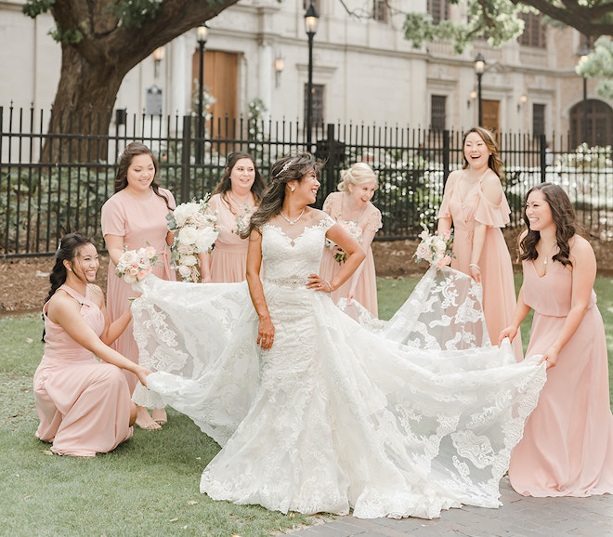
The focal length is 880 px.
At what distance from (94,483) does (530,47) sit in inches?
1727

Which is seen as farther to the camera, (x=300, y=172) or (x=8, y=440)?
(x=8, y=440)

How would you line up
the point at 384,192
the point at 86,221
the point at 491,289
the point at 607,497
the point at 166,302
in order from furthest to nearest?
the point at 384,192 → the point at 86,221 → the point at 491,289 → the point at 166,302 → the point at 607,497

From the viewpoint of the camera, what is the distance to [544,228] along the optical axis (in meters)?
5.39

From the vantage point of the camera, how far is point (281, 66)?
3130 centimetres

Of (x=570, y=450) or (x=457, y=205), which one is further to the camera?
(x=457, y=205)

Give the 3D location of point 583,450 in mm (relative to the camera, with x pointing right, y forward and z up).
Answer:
(1637, 5203, -1072)

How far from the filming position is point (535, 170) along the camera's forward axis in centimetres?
1875

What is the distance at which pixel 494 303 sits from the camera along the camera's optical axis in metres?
7.25

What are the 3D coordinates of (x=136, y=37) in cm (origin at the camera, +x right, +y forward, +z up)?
(-276, 1428, 374)

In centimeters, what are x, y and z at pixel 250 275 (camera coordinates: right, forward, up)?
(-33, 521, -4)

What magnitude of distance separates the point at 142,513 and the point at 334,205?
3524 mm

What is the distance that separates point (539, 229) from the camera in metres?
5.39

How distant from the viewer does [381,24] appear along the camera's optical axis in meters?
35.6

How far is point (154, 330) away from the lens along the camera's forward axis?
19.6 feet

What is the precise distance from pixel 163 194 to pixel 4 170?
9264 mm

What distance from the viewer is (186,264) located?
643cm

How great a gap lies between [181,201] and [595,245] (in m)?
10.2

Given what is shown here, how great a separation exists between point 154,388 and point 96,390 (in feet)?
1.98

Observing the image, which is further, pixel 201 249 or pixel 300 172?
pixel 201 249

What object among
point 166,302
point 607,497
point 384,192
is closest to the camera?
point 607,497

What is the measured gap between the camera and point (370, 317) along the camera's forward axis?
275 inches

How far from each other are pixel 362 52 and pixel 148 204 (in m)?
29.8
